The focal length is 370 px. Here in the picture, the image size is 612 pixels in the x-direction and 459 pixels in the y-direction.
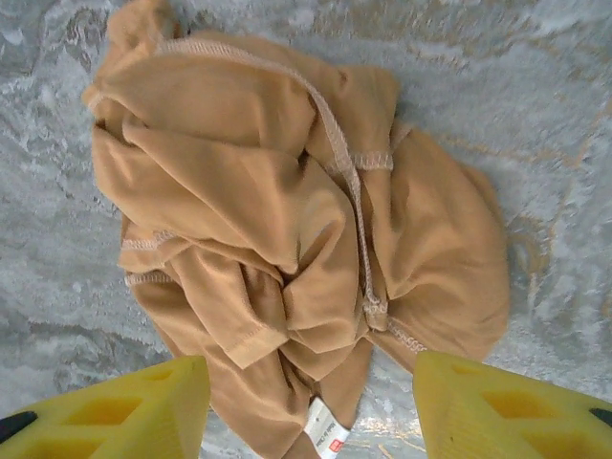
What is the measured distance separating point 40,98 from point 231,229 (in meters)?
0.283

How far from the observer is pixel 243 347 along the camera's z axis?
20.0 cm

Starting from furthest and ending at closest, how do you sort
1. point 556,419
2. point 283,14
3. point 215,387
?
point 215,387, point 283,14, point 556,419

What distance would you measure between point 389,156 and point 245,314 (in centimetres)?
10.5

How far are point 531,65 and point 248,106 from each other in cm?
13.9

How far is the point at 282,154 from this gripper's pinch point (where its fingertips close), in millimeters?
101

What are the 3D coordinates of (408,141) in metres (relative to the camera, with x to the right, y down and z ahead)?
(0.052, -0.045, 0.190)

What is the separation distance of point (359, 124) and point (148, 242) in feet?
0.441

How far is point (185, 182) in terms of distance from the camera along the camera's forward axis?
0.541 feet

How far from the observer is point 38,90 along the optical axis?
331 millimetres

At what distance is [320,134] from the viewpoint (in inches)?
6.88

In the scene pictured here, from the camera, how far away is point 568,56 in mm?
174

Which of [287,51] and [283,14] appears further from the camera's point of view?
[283,14]

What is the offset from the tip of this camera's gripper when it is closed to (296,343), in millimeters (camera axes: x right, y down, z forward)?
(-7, 34, 133)

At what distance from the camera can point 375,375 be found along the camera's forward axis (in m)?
0.226

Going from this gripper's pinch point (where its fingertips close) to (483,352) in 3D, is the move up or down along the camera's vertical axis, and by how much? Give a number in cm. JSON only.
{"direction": "down", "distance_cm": 2.8}

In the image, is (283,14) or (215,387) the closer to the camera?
(283,14)

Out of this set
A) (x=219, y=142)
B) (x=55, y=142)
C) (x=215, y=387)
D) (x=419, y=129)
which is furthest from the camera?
(x=55, y=142)

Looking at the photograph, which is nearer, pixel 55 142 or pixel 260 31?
pixel 260 31

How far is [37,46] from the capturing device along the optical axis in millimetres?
325

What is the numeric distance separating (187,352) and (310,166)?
176 millimetres

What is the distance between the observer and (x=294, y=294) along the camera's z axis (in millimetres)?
190

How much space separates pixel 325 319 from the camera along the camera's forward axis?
188 millimetres

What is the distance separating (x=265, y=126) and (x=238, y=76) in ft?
0.099

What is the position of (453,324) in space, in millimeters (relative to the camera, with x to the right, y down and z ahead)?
(74, 48, 188)

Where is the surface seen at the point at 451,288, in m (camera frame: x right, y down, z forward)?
(0.072, 0.029, 0.185)

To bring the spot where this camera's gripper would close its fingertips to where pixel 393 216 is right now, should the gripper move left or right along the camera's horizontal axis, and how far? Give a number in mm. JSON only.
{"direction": "right", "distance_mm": 41}
